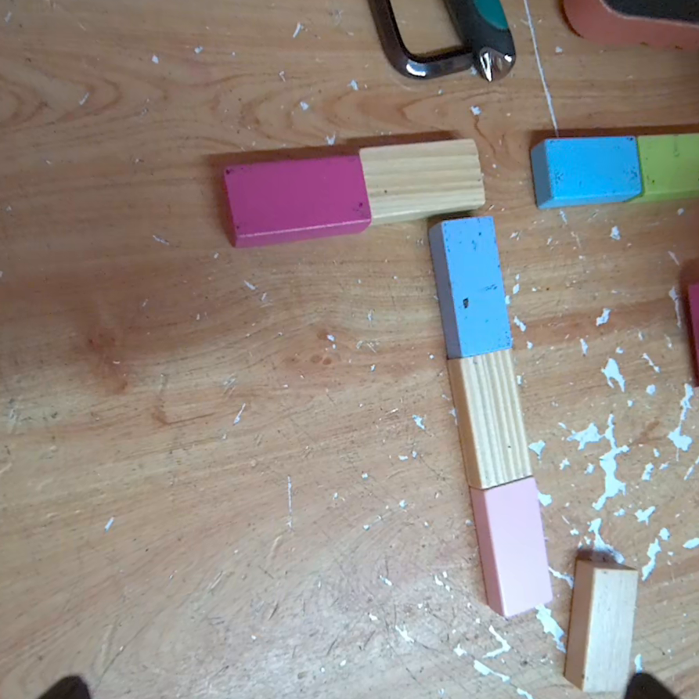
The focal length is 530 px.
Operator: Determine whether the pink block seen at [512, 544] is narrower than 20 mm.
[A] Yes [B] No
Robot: B
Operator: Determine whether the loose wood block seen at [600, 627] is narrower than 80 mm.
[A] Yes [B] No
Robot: A
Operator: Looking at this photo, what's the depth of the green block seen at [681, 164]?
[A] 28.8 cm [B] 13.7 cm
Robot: A
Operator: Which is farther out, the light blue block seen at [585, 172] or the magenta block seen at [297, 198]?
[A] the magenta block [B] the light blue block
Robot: B
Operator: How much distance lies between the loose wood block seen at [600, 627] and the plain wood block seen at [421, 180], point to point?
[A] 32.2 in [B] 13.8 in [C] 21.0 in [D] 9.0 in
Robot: D
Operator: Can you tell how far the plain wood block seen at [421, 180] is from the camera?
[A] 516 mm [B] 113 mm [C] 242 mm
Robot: C
